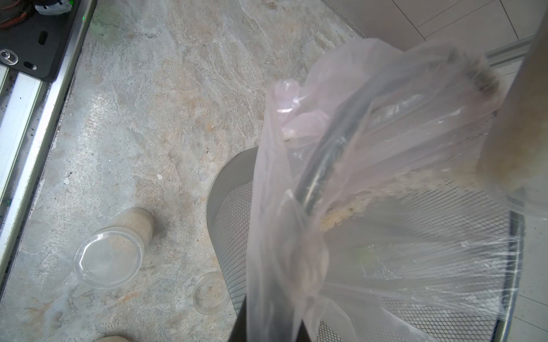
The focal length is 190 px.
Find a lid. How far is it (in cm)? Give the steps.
Location: (109, 254)
Edges: (92, 235), (126, 281)
Span in pixels = sqrt((126 - 92)^2 + (281 - 235)^2) = 57 px
True span ≈ 5.5 cm
Distance = focal length * true span / span in pixels = 190 * 5.5 / 57 = 18.3 cm
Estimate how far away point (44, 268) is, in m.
0.26
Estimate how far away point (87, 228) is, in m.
0.28
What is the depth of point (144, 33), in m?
0.29
